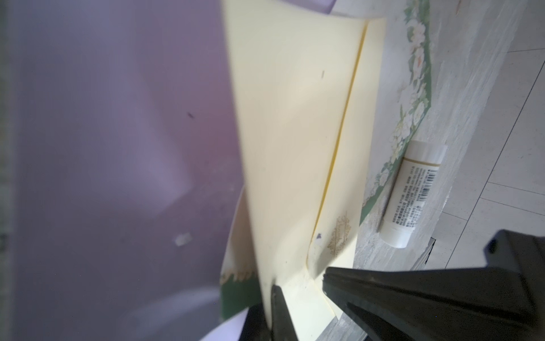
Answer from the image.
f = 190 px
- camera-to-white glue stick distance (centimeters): 16
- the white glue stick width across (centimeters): 3
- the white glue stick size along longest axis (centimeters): 10
